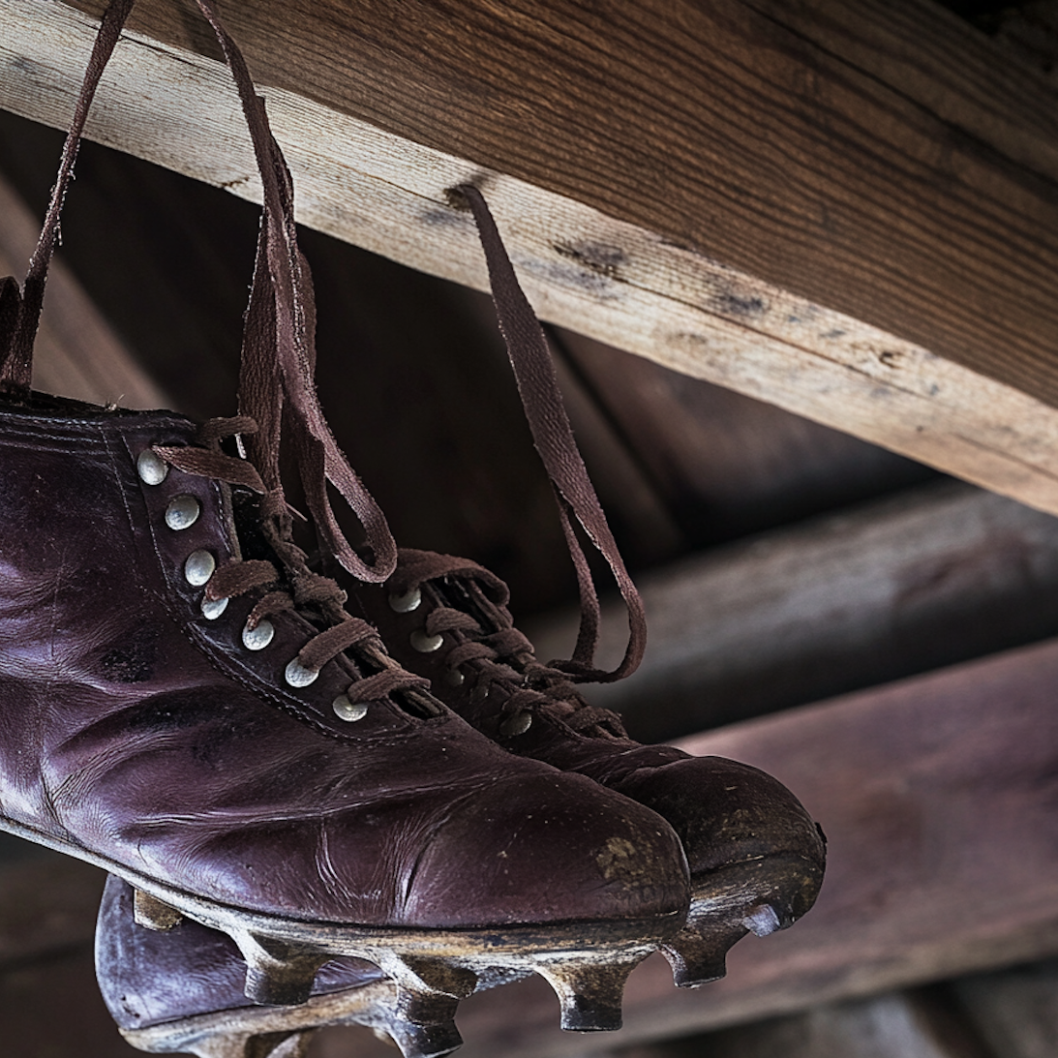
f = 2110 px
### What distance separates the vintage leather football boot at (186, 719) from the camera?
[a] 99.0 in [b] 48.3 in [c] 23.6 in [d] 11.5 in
c

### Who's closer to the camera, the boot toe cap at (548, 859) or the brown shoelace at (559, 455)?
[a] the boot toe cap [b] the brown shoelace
a

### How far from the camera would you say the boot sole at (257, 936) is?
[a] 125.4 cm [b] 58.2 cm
b

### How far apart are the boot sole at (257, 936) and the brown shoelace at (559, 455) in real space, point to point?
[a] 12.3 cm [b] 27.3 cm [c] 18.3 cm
c

